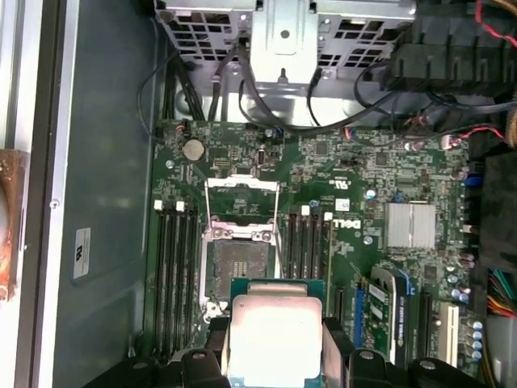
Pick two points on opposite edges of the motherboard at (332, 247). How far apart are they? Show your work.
Physical size: about 30.4 cm
Opposite edges: (149, 237), (468, 255)
Size in pixels = sqrt((468 - 149)^2 + (255 - 237)^2) = 320 px
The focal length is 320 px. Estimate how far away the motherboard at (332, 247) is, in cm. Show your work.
Depth = focal length * physical size / size in pixels = 320 * 30.4 / 320 = 30.4 cm
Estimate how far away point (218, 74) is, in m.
0.32
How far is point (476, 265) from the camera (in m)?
0.29
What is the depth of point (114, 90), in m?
0.22
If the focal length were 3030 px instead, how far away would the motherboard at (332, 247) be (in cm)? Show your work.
Depth = focal length * physical size / size in pixels = 3030 * 30.4 / 320 = 287.9 cm
